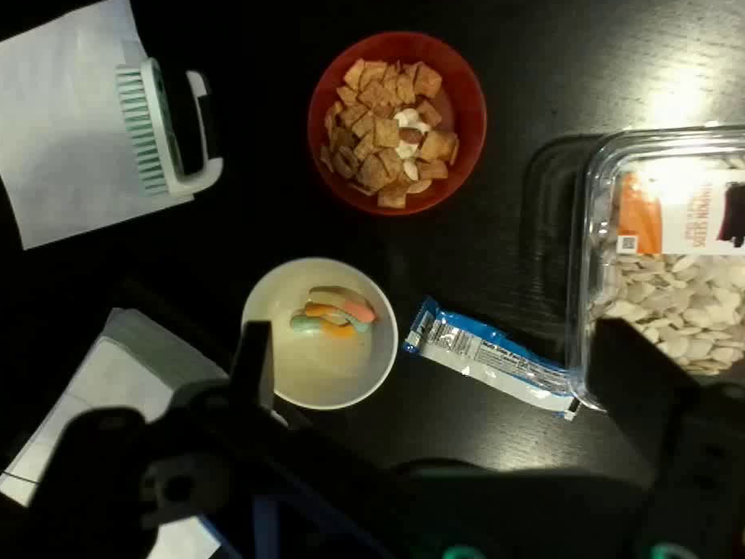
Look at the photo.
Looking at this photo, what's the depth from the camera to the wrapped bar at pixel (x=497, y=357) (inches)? I'd say 18.1 in.
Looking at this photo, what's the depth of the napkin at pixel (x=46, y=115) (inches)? I'd say 19.8 in.
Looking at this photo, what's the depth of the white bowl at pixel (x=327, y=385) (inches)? I'd say 18.0 in.
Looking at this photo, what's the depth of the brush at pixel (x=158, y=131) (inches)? I'd say 17.7 in.
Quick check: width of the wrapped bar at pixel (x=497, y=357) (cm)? About 3.9 cm, judging by the image.
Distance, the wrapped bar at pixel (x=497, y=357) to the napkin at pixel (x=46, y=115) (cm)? Roughly 42.3 cm in a straight line.
